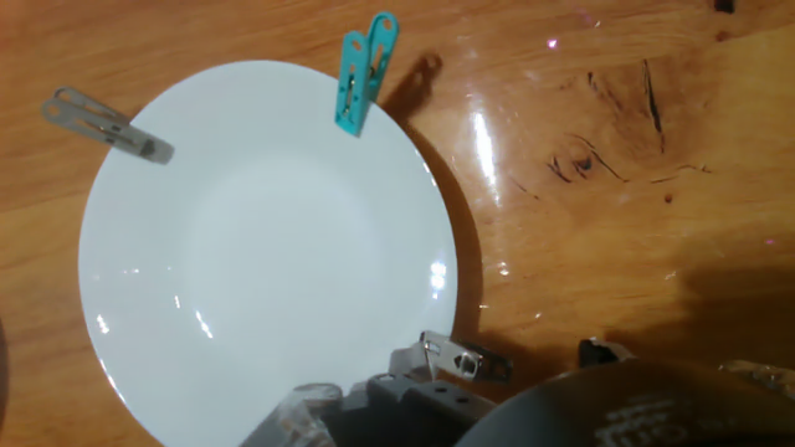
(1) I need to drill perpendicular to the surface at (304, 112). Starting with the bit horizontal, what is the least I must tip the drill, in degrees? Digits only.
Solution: 58
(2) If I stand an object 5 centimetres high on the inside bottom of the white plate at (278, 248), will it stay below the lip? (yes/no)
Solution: no
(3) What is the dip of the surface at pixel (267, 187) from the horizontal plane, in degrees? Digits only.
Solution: 6
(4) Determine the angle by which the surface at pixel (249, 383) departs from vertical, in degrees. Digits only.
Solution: 61
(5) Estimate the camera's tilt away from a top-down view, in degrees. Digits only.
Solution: 16
